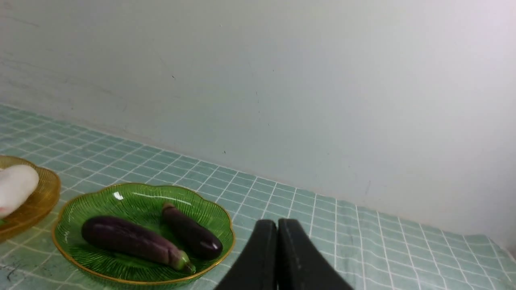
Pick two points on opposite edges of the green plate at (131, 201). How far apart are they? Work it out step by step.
True size ≈ 23.9 cm
Edges: (52, 236), (234, 236)
Size in the image = 234 - 52 = 182 px
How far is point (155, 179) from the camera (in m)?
0.739
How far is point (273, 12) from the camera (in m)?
0.742
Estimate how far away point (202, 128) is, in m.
0.859
